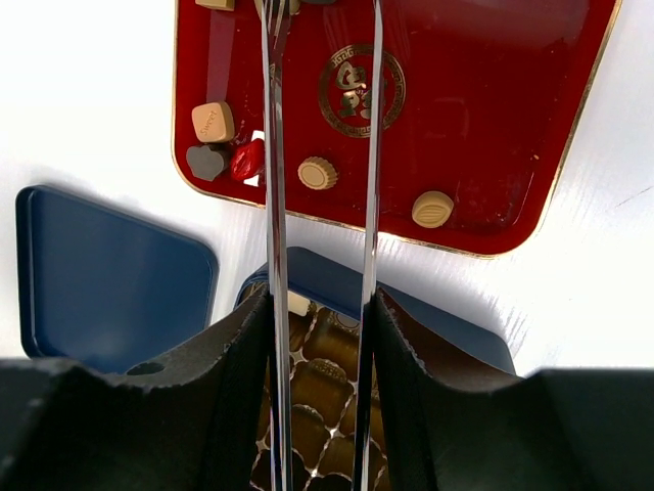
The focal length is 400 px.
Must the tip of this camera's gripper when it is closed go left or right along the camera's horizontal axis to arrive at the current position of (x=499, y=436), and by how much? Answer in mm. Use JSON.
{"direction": "right", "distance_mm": 21}

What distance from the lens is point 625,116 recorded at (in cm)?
21.6

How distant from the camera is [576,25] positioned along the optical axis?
20.8 centimetres

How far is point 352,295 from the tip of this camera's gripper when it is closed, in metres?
0.100

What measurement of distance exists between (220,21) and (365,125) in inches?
4.48

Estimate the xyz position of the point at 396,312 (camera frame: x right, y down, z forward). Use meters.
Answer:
(0.019, 0.019, 0.113)

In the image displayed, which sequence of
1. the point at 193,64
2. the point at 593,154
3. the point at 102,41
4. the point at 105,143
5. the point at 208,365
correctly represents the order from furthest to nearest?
the point at 105,143
the point at 102,41
the point at 193,64
the point at 593,154
the point at 208,365

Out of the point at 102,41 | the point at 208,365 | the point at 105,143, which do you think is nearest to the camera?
the point at 208,365

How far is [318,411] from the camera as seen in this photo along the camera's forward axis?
277 millimetres

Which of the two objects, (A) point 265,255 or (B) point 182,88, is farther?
(A) point 265,255

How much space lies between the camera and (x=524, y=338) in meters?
0.269

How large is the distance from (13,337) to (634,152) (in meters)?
0.540

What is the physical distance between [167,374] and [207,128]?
0.230 meters

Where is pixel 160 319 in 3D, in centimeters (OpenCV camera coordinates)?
(-14.5, 6.4, 34.4)

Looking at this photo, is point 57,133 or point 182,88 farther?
point 57,133

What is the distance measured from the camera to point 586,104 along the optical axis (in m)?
0.219

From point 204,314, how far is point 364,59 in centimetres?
22.6

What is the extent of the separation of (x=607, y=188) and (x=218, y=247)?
0.855 feet

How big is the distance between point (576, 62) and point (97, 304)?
40.0 centimetres

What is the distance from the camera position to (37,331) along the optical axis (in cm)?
38.9

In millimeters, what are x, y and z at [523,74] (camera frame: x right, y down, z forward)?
(109, -95, 221)

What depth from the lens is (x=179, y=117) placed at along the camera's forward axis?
26.4cm

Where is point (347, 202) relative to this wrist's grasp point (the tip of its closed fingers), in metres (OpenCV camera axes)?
(0.016, -0.047, 0.119)

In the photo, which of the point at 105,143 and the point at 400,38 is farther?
the point at 105,143

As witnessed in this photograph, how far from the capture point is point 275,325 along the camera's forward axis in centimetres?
13.3

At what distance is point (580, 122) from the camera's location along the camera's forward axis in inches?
8.76

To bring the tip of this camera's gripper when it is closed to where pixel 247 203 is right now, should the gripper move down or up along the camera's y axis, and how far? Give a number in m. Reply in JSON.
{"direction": "up", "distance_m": 0.046}
